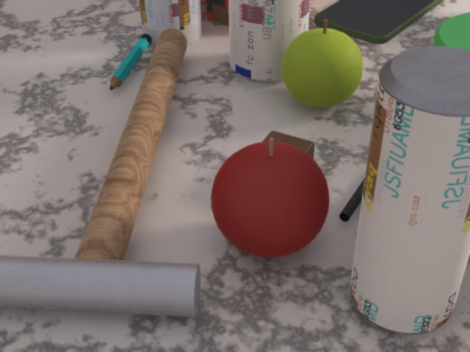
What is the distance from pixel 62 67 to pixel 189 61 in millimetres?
107

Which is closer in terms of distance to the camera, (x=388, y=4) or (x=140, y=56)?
(x=140, y=56)

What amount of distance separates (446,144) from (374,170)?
0.039 m

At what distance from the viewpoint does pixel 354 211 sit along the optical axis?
39.7 cm

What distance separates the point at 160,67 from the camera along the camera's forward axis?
1.632ft

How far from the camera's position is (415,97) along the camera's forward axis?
9.85 inches

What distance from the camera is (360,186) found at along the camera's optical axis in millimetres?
411

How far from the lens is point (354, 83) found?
1.555 feet

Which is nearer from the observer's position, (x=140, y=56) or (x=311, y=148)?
(x=311, y=148)

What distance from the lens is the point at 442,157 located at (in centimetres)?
25.7

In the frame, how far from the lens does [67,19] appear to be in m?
0.632

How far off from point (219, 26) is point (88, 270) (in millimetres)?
349

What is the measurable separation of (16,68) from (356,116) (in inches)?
11.25

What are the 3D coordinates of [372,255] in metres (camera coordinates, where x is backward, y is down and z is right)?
(-0.305, 0.037, 0.064)

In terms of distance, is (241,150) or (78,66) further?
(78,66)

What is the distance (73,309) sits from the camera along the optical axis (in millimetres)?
330

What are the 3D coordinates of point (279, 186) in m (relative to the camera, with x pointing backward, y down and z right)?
(-0.333, 0.005, 0.023)
